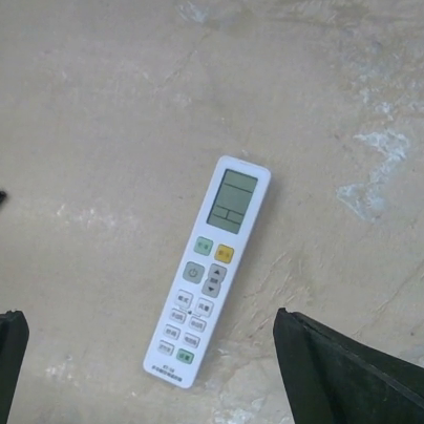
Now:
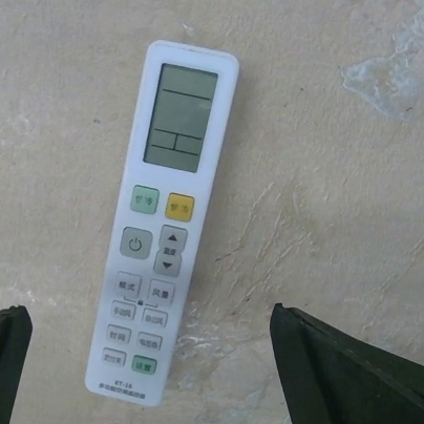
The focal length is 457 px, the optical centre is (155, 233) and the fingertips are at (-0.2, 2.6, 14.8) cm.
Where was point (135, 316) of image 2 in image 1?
[185, 321]
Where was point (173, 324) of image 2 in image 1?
[209, 331]
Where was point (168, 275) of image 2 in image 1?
[210, 296]
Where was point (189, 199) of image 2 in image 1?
[230, 250]
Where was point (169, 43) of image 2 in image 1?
[232, 158]
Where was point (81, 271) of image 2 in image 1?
[153, 290]
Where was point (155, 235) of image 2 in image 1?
[206, 269]
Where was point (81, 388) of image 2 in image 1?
[136, 375]
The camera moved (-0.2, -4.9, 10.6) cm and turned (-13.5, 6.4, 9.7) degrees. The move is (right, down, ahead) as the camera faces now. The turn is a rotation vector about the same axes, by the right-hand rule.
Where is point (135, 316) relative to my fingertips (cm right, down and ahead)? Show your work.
Match in image 1: (185, 321)
Lens distortion: small
With the camera's turn undone = (185, 321) rotated by (13.5, -6.4, -9.7) degrees = (139, 211)
Parallax in y = 211 − 316 = -105 px
Pixels from centre = 211 − 233 = -22 px
Depth = (focal length × move down − pixels from centre × move ahead) / parallax = (457 × (-4.9) − (-22) × 10.6) / (-105) = (-2239.3 − (-233.2)) / (-105) = -2006.1 / (-105) = 19.1 cm
Right of the camera = (x − centre x) × depth / focal length = (135 − 155) × 19.1 / 457 = -0.8 cm
Down from the camera = (y − centre y) × depth / focal length = (316 − 233) × 19.1 / 457 = 3.5 cm
From the fingertips = (right, down, depth) − fingertips = (-0.8, 3.5, 19.1) − (-0.2, 2.6, 14.8) = (-0.6, 0.9, 4.3) cm
Would the fingertips close on that exact spot? no
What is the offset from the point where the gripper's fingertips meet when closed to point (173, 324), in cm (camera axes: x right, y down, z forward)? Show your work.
Match in image 1: (209, 331)
Lens distortion: small
With the camera's turn undone = (209, 331) rotated by (13.5, -6.4, -9.7) degrees = (163, 216)
Parallax in y = 216 − 324 = -108 px
Pixels from centre = 216 − 233 = -17 px
Depth = (focal length × move down − pixels from centre × move ahead) / parallax = (457 × (-4.9) − (-17) × 10.6) / (-108) = (-2239.3 − (-180.2)) / (-108) = -2059.1 / (-108) = 19.1 cm
Right of the camera = (x − centre x) × depth / focal length = (173 − 155) × 19.1 / 457 = 0.8 cm
Down from the camera = (y − centre y) × depth / focal length = (324 − 233) × 19.1 / 457 = 3.8 cm
From the fingertips = (right, down, depth) − fingertips = (0.8, 3.8, 19.1) − (-0.2, 2.6, 14.8) = (1.0, 1.2, 4.3) cm
Would the fingertips close on that exact spot? no
